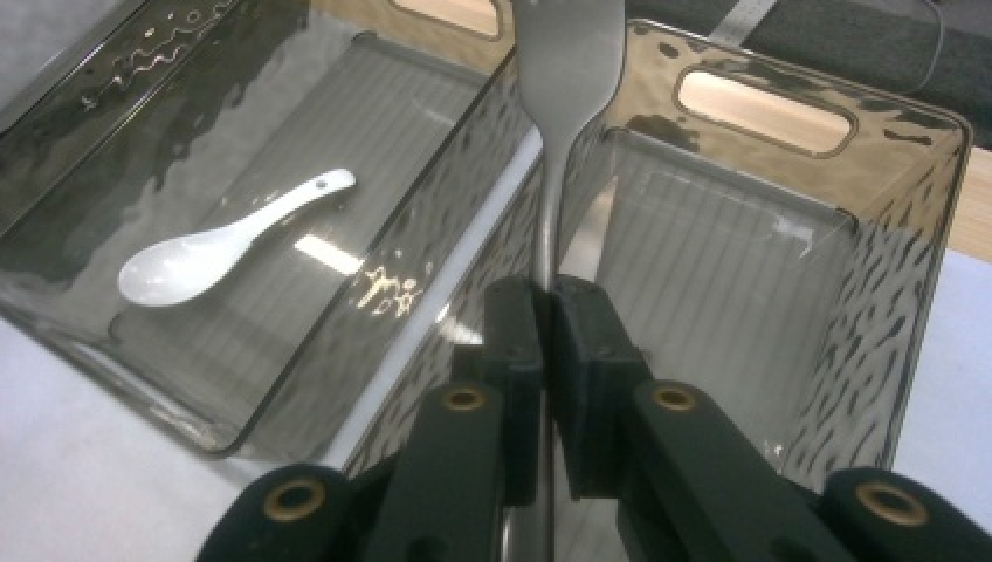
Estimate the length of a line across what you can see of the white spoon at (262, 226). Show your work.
True span ≈ 13.3 cm
Endpoints: (125, 295), (355, 180)
Span in the image = √((355 - 125)² + (295 - 180)²) = 257 px
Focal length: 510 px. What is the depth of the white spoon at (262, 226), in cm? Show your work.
Distance from the camera = focal length · true span / span in the image = 510 · 13.3 / 257 = 26.4 cm
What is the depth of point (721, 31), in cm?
34.0
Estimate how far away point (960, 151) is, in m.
0.207
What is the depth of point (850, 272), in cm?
25.4
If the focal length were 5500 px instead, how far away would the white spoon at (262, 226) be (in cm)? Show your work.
Distance from the camera = focal length · true span / span in the image = 5500 · 13.3 / 257 = 284.6 cm
